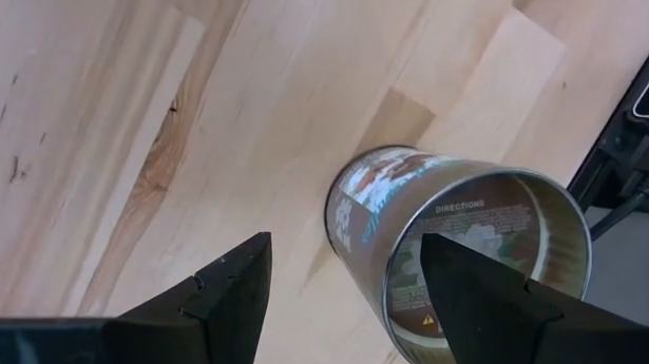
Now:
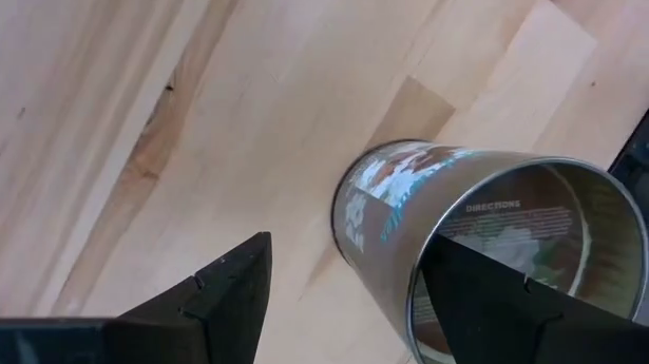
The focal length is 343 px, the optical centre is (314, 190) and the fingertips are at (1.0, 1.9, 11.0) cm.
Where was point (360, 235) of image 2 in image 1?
[347, 236]
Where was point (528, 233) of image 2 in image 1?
[492, 229]
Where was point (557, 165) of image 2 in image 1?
[515, 174]
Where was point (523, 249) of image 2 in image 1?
[489, 243]
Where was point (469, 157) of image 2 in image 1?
[436, 167]
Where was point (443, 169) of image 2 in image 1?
[414, 178]
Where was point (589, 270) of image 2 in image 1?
[547, 260]
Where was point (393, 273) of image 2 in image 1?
[372, 272]
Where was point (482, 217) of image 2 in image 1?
[451, 217]
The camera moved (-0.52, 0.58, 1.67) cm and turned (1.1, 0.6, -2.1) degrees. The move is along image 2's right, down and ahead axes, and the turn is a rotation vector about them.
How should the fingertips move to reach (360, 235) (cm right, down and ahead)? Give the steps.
Match in image 1: (347, 236)
Lens distortion: small
With the camera's turn undone = (347, 236) rotated by (-1.1, -0.6, 2.1) degrees = (342, 244)
Disparity in x = 342 - 360 = -18 px
Pixels from centre = 342 - 314 = 28 px
Depth = (focal length × move right - pixels from centre × move ahead) / disparity = (343 × (-0.52) - 28 × 1.67) / (-18) = (-178.36 - 46.76) / (-18) = -225.12 / (-18) = 12.5 cm
Right of the camera = (x - centre x) × depth / focal length = (360 - 314) × 12.5 / 343 = 1.7 cm
Down from the camera = (y - centre y) × depth / focal length = (235 - 190) × 12.5 / 343 = 1.6 cm
From the fingertips = (right, down, depth) - fingertips = (1.7, 1.6, 12.5) - (1.0, 1.9, 11.0) = (0.7, -0.3, 1.5) cm
Is that point where the fingertips would close? no
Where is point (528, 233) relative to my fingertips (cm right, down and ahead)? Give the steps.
Match in image 1: (492, 229)
Lens distortion: small
With the camera's turn undone = (492, 229) rotated by (-1.1, -0.6, 2.1) degrees = (486, 242)
Disparity in x = 486 - 528 = -42 px
Pixels from centre = 486 - 314 = 172 px
Depth = (focal length × move right - pixels from centre × move ahead) / disparity = (343 × (-0.52) - 172 × 1.67) / (-42) = (-178.36 - 287.24) / (-42) = -465.6 / (-42) = 11.1 cm
Right of the camera = (x - centre x) × depth / focal length = (528 - 314) × 11.1 / 343 = 6.9 cm
Down from the camera = (y - centre y) × depth / focal length = (233 - 190) × 11.1 / 343 = 1.4 cm
From the fingertips = (right, down, depth) - fingertips = (6.9, 1.4, 11.1) - (1.0, 1.9, 11.0) = (5.9, -0.5, 0.1) cm
Is that point where the fingertips would close? no
